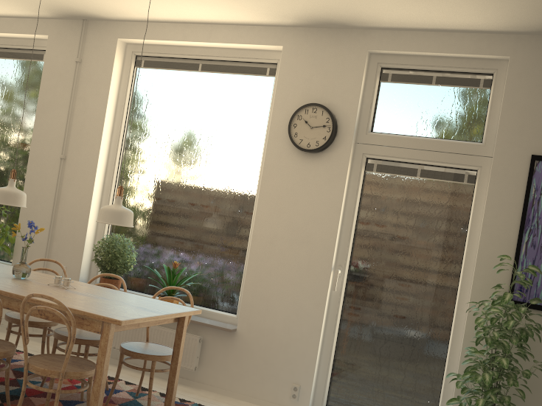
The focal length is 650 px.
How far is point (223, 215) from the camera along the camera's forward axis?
211 inches

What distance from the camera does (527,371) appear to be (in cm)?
390

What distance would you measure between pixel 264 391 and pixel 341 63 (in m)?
2.53

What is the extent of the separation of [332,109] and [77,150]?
2340mm

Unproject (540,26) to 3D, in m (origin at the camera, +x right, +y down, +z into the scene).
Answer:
(1.71, -1.13, 4.25)

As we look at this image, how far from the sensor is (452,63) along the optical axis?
185 inches

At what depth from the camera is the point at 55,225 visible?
18.9ft

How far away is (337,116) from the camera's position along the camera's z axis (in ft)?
16.0

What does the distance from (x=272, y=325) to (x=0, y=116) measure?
3491mm

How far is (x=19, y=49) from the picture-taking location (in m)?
6.32

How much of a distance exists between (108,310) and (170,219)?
199 cm

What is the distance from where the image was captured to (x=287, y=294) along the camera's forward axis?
4.91 metres

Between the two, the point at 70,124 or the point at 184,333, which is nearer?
the point at 184,333

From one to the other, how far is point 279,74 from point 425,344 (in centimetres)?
229

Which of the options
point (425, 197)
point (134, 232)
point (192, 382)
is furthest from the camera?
point (134, 232)

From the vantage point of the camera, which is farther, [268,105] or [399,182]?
[268,105]

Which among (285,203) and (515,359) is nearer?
(515,359)

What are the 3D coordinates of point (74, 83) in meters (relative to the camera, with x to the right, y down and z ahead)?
(-1.76, -1.07, 5.83)

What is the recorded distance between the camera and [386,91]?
4.89 meters

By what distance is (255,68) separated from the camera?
537cm

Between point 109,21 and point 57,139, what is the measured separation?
1.14m

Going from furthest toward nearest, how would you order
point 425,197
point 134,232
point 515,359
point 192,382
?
point 134,232 > point 192,382 > point 425,197 > point 515,359

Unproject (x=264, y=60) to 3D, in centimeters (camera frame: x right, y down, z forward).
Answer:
(-5, -115, 531)
